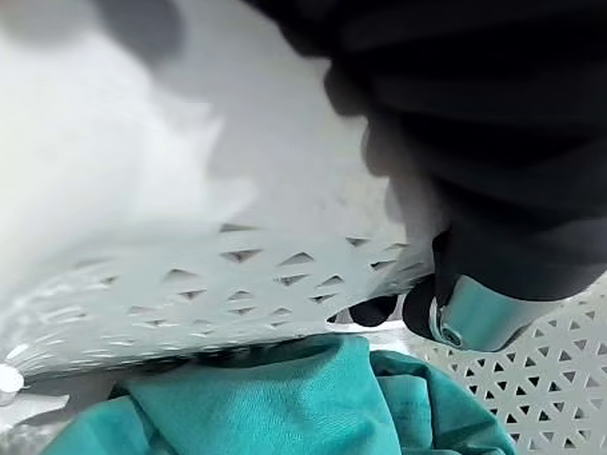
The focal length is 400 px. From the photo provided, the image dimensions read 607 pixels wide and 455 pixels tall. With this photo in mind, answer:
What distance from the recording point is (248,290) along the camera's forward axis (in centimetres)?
8.2

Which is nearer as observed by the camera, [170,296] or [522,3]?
[522,3]

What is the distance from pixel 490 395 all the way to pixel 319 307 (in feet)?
0.476

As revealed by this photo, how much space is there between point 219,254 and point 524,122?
0.154 ft

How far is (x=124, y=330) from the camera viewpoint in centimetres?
9.3

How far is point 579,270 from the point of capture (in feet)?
0.212

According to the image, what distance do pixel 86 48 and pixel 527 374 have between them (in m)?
0.207

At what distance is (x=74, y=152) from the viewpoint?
4.9 centimetres

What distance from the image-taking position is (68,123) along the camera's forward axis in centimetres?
4.8

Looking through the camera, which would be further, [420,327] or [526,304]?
[420,327]

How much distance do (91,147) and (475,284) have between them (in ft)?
0.222

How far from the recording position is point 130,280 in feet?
0.221

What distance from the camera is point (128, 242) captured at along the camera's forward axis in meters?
0.056

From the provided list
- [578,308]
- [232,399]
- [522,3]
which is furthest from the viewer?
[578,308]

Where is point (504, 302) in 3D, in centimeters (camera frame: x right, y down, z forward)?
(4.1, 1.5, 7.7)

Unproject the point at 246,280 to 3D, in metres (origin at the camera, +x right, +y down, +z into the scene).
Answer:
(-0.011, 0.010, 0.077)

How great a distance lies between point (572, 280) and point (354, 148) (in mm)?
46

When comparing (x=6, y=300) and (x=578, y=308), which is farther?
(x=578, y=308)

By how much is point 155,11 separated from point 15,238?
3.0cm

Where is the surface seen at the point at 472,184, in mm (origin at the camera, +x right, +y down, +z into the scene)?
(26, -6, 60)

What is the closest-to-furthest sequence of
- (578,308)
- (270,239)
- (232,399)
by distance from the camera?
(270,239), (232,399), (578,308)

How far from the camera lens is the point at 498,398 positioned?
18.6cm

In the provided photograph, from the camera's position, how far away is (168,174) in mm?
53
